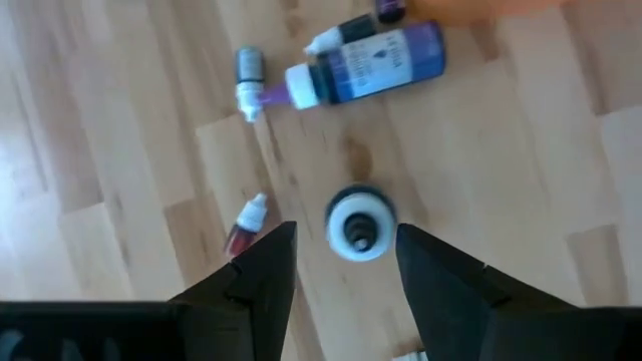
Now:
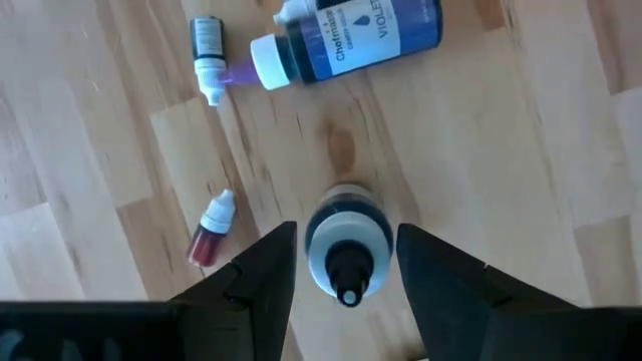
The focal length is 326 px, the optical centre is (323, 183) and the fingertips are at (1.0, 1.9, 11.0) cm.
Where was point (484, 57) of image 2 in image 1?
[483, 84]
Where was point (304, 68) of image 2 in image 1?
[330, 92]
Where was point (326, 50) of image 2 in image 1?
[349, 77]
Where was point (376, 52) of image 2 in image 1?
[391, 79]
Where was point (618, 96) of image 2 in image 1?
[602, 118]
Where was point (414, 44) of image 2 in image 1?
[423, 73]
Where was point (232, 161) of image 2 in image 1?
[265, 169]
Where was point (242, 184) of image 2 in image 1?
[273, 189]
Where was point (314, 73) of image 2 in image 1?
[338, 96]
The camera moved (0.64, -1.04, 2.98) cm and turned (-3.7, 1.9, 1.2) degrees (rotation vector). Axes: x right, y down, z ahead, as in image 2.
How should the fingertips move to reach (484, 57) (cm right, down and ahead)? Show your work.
In image 1: (483, 84)
Lens distortion: small
With the camera's turn undone = (483, 84) rotated by (3.7, -1.9, -1.2) degrees = (471, 59)
Disparity in x = 471 - 484 = -13 px
Pixels from centre = 471 - 323 = 148 px
Depth = (focal length * move right - pixels from centre * move ahead) / disparity = (326 * 0.64 - 148 * 2.98) / (-13) = (208.64 - 441.04) / (-13) = -232.4 / (-13) = 17.9 cm
Right of the camera ≈ 8.9 cm
Down from the camera ≈ -7.0 cm
Offset = (right, down, depth) - fingertips = (8.9, -7.0, 17.9) - (1.0, 1.9, 11.0) = (7.9, -8.9, 6.9) cm
Is that point where the fingertips would close? no
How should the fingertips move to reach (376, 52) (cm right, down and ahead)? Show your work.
In image 1: (391, 79)
Lens distortion: small
With the camera's turn undone = (391, 79) rotated by (3.7, -1.9, -1.2) degrees = (379, 55)
Disparity in x = 379 - 376 = 3 px, too small to triangulate
Depth ≈ 16.0 cm
Right of the camera = (x - centre x) * depth / focal length = (376 - 323) * 16.0 / 326 = 2.6 cm
Down from the camera = (y - centre y) * depth / focal length = (52 - 183) * 16.0 / 326 = -6.4 cm
Offset = (right, down, depth) - fingertips = (2.6, -6.4, 16.0) - (1.0, 1.9, 11.0) = (1.6, -8.3, 5.0) cm
Is that point where the fingertips would close? no
